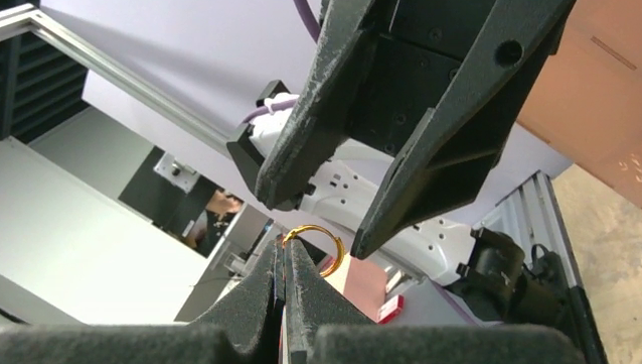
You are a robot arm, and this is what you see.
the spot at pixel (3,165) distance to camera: 3.05 metres
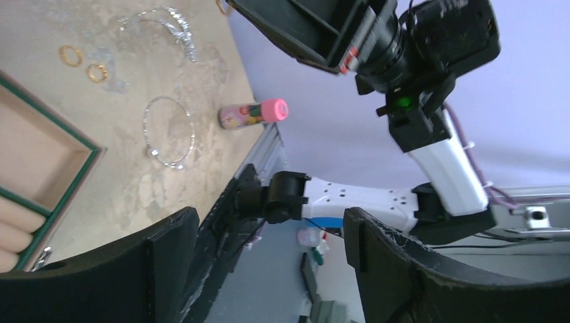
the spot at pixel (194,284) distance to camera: 0.45 metres
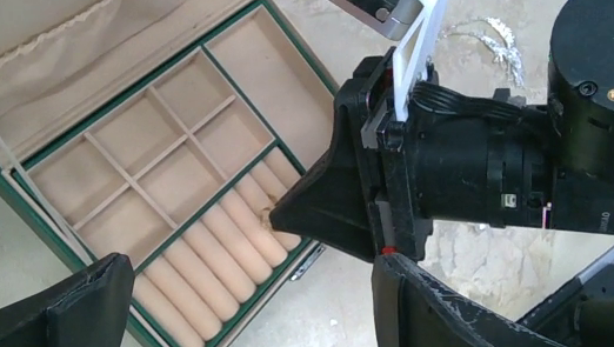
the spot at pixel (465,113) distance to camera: 0.23 metres
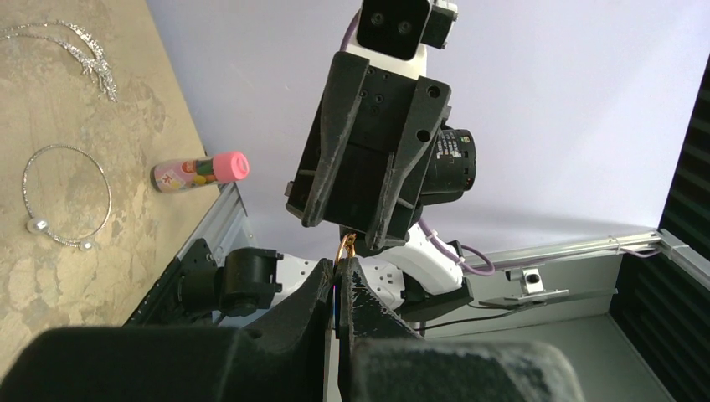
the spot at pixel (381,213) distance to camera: 0.16 metres
